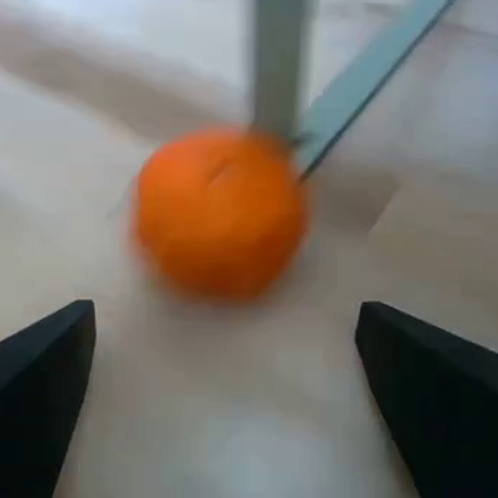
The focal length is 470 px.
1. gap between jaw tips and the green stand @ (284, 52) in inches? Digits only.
2.5
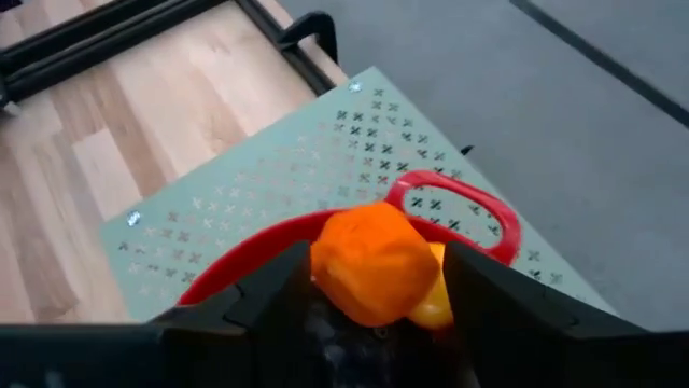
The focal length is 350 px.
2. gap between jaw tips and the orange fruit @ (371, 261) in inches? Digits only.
0.3
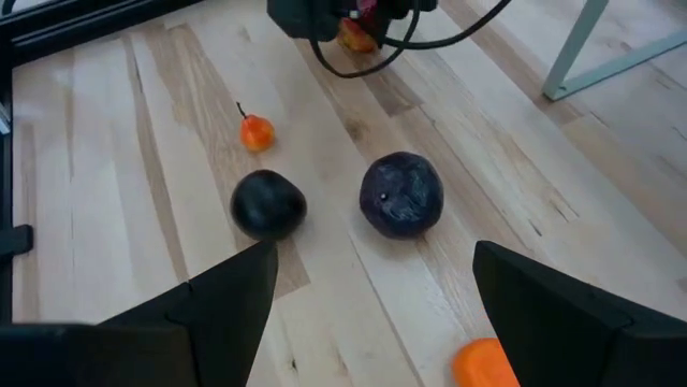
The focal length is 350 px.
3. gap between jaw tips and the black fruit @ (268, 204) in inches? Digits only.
6.3
